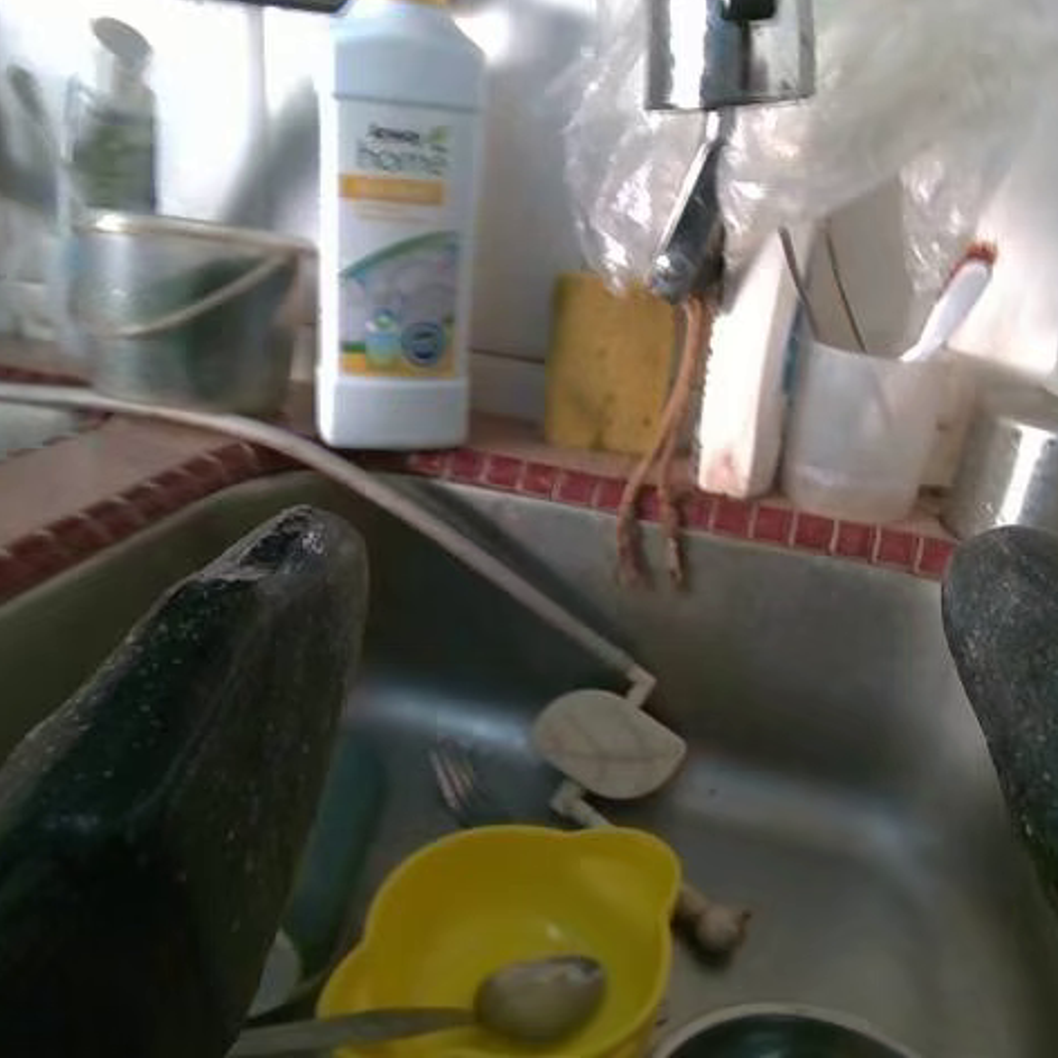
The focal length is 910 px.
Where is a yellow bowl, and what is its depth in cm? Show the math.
Pixel: (487, 899)
Opposite edges: (373, 906), (670, 955)
Size in the image = √((670 - 373)² + (955 - 906)²) = 301 px
Physical size ≈ 10.9 cm
Distance = focal length · physical size / size in the image = 910 · 10.9 / 301 = 33.0 cm
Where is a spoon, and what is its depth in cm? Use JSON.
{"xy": [543, 1000], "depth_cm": 32.0}
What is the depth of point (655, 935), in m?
0.34
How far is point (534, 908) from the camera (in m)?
0.36
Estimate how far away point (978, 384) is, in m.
0.44
